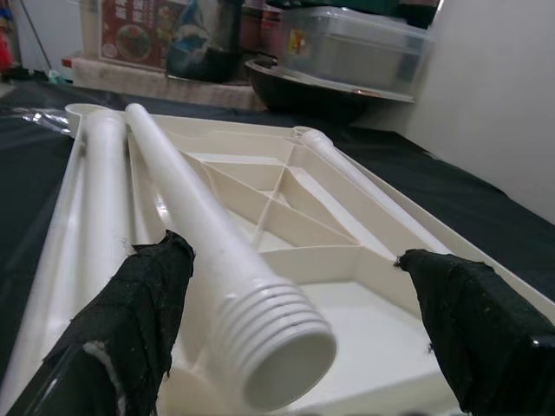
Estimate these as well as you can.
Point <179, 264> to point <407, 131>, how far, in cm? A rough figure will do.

90 cm

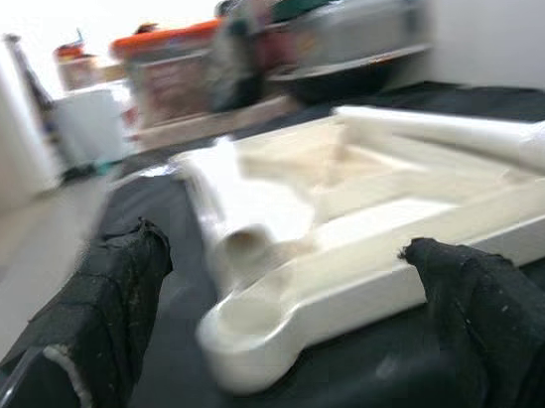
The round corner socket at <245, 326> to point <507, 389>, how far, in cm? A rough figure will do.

20 cm

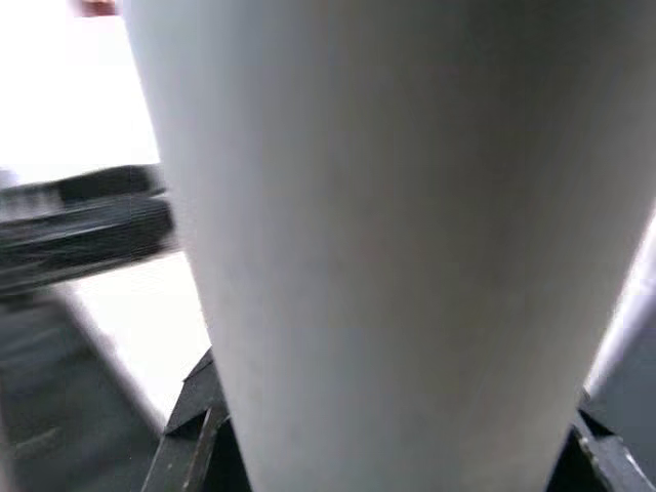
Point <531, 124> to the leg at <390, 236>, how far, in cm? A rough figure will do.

2 cm

